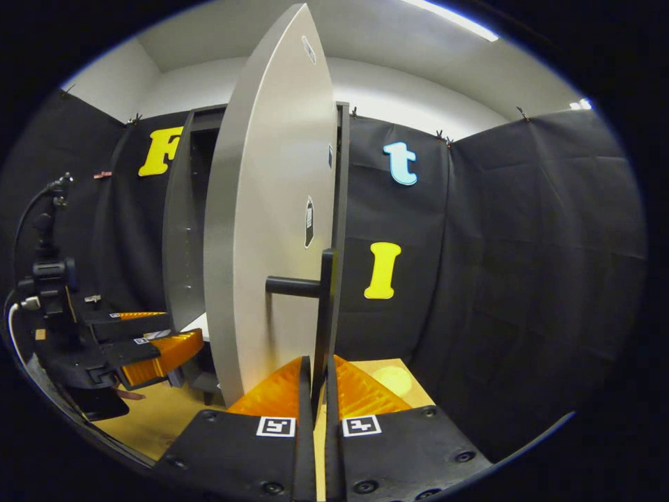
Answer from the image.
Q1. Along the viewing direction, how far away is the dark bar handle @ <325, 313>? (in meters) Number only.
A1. 0.114

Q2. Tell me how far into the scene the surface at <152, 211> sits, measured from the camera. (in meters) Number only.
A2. 0.693

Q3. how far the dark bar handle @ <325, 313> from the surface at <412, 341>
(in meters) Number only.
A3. 1.102

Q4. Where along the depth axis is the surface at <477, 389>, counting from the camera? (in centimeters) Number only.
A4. 62.2

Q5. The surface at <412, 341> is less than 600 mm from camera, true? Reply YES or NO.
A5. NO

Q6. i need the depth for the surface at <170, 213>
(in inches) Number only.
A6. 14.3

